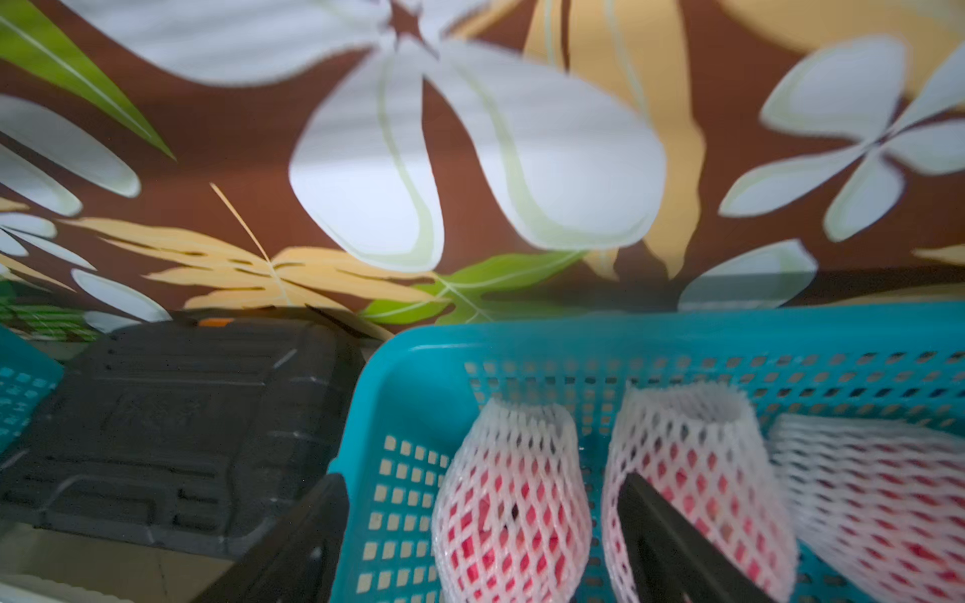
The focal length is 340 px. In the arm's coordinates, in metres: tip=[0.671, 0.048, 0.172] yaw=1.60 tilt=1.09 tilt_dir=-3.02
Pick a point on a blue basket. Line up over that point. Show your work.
Blue basket: at (869, 361)
Where the gripper would land: (509, 518)
Error right in the picture ≈ 0.163 m
Error up in the picture ≈ 0.054 m
Picture right, in the arm's axes = (cos(yaw), sin(yaw)) = (cos(1.60), sin(1.60)) = (-0.029, 1.000)
Picture up, in the arm's axes = (-sin(yaw), cos(yaw)) = (-1.000, -0.029)
Move = error right · picture right + error up · picture up = 0.163 · (-0.029, 1.000) + 0.054 · (-1.000, -0.029) = (-0.059, 0.161) m
Goal = tip + move = (0.671, 0.048) + (-0.059, 0.161) = (0.612, 0.209) m
Distance to move = √((-0.059)² + 0.161²) = 0.171 m
Lined up before moving (within 0.02 m)? 0.171 ≥ 0.02, so no
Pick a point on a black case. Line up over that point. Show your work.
Black case: at (182, 436)
Where the gripper would land: (509, 518)
Error right in the picture ≈ -0.210 m
Error up in the picture ≈ 0.045 m
Picture right, in the arm's axes = (cos(yaw), sin(yaw)) = (cos(1.60), sin(1.60)) = (-0.029, 1.000)
Picture up, in the arm's axes = (-sin(yaw), cos(yaw)) = (-1.000, -0.029)
Move = error right · picture right + error up · picture up = -0.210 · (-0.029, 1.000) + 0.045 · (-1.000, -0.029) = (-0.039, -0.211) m
Goal = tip + move = (0.671, 0.048) + (-0.039, -0.211) = (0.632, -0.163) m
Distance to move = √((-0.039)² + (-0.211)²) = 0.215 m
Lined up before moving (within 0.02 m)? 0.215 ≥ 0.02, so no
